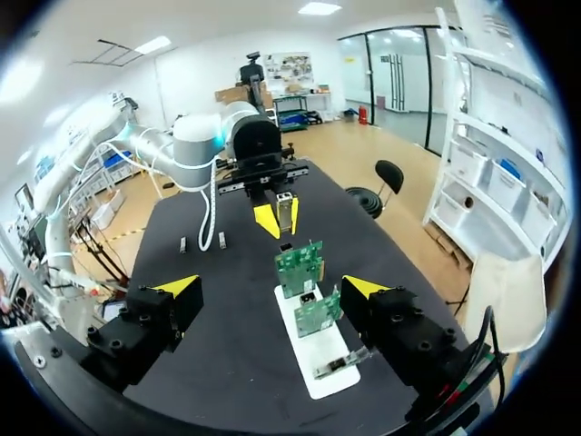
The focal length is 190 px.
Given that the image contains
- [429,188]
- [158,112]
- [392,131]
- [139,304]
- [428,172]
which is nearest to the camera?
[139,304]

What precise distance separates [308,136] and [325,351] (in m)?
3.40

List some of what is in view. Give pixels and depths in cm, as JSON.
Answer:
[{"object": "boards", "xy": [300, 266], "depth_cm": 25.9}, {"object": "held module", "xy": [284, 211], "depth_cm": 20.0}]

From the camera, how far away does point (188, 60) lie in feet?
7.71

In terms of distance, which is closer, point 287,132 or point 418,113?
point 418,113

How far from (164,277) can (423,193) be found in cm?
222.8

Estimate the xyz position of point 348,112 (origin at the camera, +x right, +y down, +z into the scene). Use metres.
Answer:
(1.667, -2.388, 3.926)

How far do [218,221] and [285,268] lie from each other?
0.35 metres

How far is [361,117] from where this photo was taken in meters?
3.62

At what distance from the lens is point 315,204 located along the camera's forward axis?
1.773 ft

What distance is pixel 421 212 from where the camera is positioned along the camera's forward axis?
1414 millimetres

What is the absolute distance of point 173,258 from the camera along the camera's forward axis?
44.3cm

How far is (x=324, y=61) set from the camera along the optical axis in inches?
124.33

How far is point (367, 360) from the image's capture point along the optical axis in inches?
8.30

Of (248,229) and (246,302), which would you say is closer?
(246,302)

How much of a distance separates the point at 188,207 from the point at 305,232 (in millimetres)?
419

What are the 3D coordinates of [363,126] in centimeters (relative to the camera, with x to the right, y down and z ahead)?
(179.3, -179.7, 347.1)

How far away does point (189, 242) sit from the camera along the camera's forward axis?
485 millimetres
